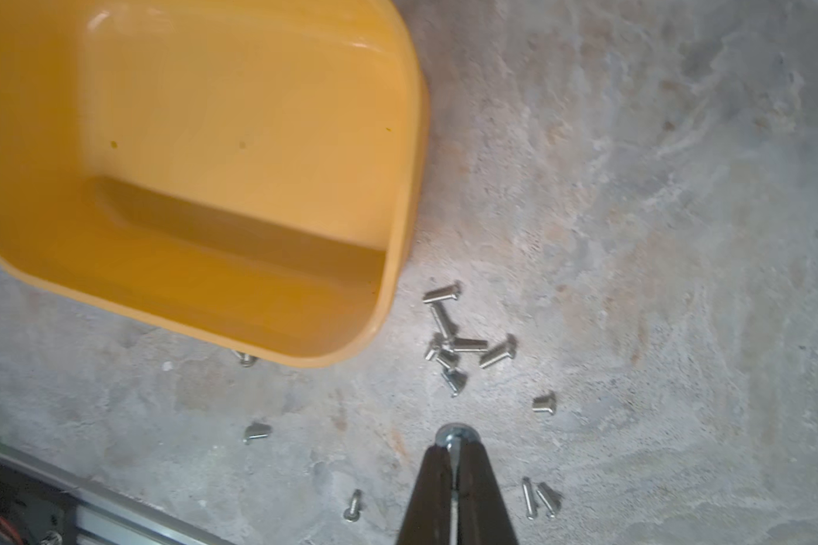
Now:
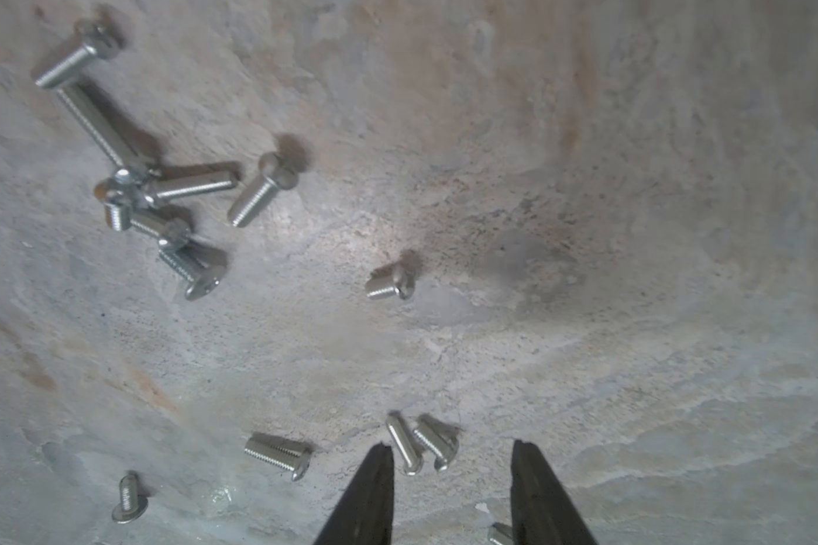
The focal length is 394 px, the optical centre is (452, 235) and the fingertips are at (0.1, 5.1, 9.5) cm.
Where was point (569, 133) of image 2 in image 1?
[635, 355]
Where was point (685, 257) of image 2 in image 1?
[687, 418]
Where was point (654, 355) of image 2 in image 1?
[673, 468]
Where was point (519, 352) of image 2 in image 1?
[601, 454]
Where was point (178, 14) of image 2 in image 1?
[485, 288]
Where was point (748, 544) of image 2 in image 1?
out of view
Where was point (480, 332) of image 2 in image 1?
[582, 439]
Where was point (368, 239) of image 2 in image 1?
[537, 383]
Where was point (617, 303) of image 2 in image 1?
[654, 436]
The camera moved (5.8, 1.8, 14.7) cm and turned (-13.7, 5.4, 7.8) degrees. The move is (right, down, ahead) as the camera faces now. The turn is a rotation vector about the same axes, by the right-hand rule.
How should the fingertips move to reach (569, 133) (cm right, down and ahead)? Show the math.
Match in image 1: (635, 355)
Lens distortion: small, but non-square pixels can throw off triangulation
Estimated depth ≈ 9.3 cm
Right of the camera = (x − centre x) × depth ÷ focal length = (569 − 452) × 9.3 ÷ 394 = 2.8 cm
Down from the camera = (y − centre y) × depth ÷ focal length = (133 − 235) × 9.3 ÷ 394 = -2.4 cm
From the fingertips = (right, down, depth) − fingertips = (2.8, -2.4, 9.3) − (0.1, 5.1, 9.5) = (2.7, -7.5, -0.2) cm
Between the fingers? no
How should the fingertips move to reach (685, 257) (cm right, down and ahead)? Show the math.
Match in image 1: (687, 418)
Lens distortion: small
Without the rotation = (687, 418) rotated by (13.7, -5.4, -7.8) degrees = (640, 281)
Disparity in x = 640 − 685 = -45 px
Pixels from centre = 640 − 452 = 188 px
Depth = (focal length × move right − pixels from centre × move ahead) ÷ disparity = (394 × 5.8 − 188 × 14.7) ÷ (-45) = (2285.2 − 2763.6) ÷ (-45) = -478.4 ÷ (-45) = 10.6 cm
Right of the camera = (x − centre x) × depth ÷ focal length = (685 − 452) × 10.6 ÷ 394 = 6.3 cm
Down from the camera = (y − centre y) × depth ÷ focal length = (257 − 235) × 10.6 ÷ 394 = 0.6 cm
From the fingertips = (right, down, depth) − fingertips = (6.3, 0.6, 10.6) − (0.1, 5.1, 9.5) = (6.2, -4.5, 1.1) cm
Between the fingers? no
